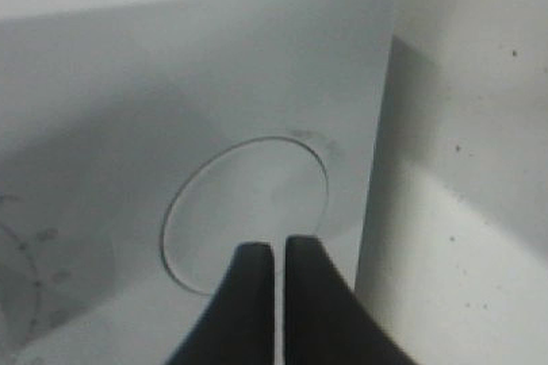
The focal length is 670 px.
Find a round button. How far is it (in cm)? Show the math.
Location: (261, 191)
Edge pixels: (162, 247), (325, 173)
Span in the image = √((325 − 162)² + (247 − 173)²) = 179 px
True span ≈ 3.4 cm
Distance = focal length × true span / span in the image = 670 × 3.4 / 179 = 12.7 cm
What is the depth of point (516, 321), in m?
0.132
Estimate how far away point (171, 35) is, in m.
0.103
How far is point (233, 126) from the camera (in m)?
0.116
